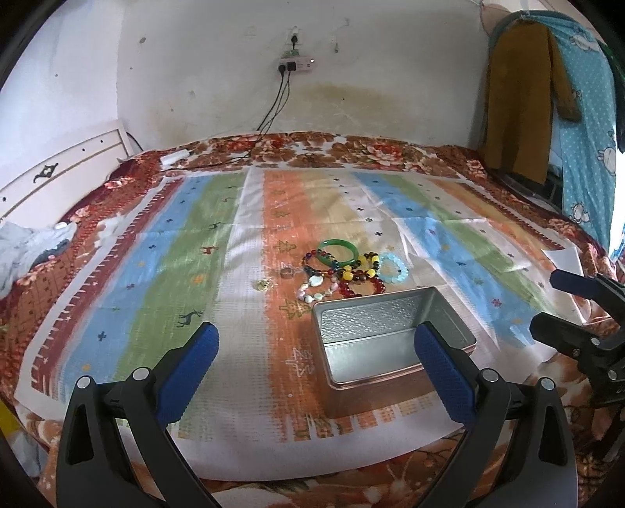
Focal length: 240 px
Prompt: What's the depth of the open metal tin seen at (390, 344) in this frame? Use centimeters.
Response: around 25.9 cm

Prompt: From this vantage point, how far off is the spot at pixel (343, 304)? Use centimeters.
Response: around 22.8 cm

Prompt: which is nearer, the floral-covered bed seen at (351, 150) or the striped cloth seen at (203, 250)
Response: the striped cloth

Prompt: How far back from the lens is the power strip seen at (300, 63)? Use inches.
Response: around 32.8 in

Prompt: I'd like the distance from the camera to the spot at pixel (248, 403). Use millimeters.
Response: around 191 mm

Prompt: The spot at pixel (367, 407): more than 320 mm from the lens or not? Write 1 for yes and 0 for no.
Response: 0

